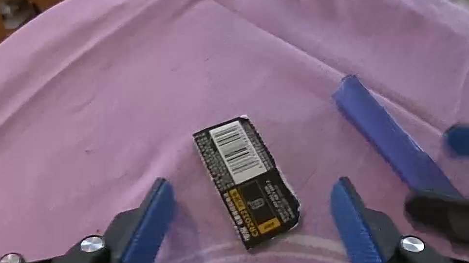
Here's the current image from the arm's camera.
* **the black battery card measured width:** 2.8 centimetres
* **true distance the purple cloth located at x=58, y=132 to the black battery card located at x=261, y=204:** 12.2 centimetres
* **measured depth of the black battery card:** 12.2 centimetres
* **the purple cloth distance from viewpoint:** 15.0 centimetres
